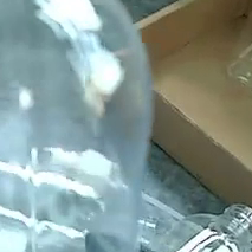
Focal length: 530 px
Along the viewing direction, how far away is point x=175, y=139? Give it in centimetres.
31.4 centimetres.

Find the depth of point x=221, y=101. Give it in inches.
14.5 inches.

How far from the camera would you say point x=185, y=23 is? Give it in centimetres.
37.6 centimetres.

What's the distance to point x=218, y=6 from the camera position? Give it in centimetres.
39.7 centimetres.

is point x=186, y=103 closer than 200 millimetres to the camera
No.

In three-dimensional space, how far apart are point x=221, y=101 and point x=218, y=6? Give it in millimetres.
75 millimetres.

